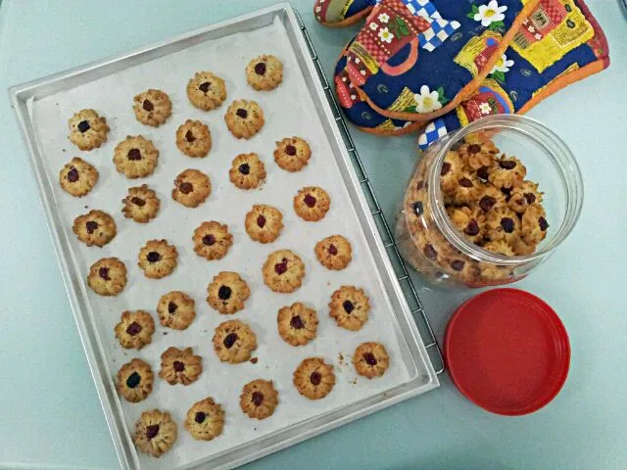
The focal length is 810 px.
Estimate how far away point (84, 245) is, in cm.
57.4
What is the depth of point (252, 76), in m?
0.595
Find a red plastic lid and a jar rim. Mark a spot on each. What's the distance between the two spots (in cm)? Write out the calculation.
Red plastic lid: at (507, 352), depth: about 58.2 cm
Jar rim: at (548, 148), depth: about 55.8 cm
Gap across the image: about 14.6 cm
Depth gap = 58.2 - 55.8 = 2.4 cm
Distance = sqrt(gap across the image^2 + depth gap^2) = sqrt(14.6^2 + 2.4^2) = 14.8 cm
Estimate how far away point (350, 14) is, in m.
0.603
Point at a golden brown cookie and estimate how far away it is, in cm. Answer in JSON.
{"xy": [135, 157], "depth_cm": 57.7}
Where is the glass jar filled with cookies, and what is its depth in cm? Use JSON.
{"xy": [490, 204], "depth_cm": 53.5}
